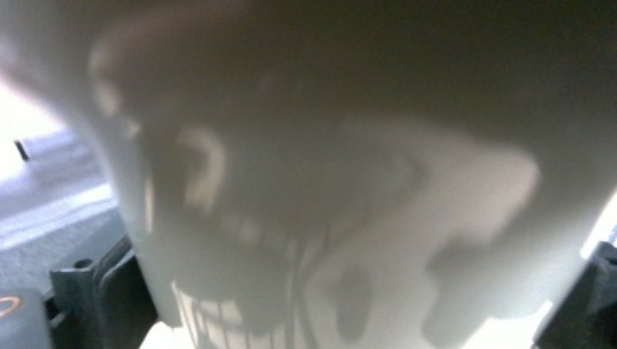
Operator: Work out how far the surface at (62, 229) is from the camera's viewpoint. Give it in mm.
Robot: I'd say 1285 millimeters.
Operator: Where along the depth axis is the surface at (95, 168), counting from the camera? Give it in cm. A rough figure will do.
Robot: About 164 centimeters from the camera.
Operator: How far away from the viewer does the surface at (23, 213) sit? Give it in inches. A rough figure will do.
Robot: Approximately 53 inches.
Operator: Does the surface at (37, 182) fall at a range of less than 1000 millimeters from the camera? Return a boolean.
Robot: false
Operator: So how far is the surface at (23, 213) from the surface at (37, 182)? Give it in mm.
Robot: It comes to 222 millimeters.
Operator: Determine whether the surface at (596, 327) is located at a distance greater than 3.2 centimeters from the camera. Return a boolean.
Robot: true
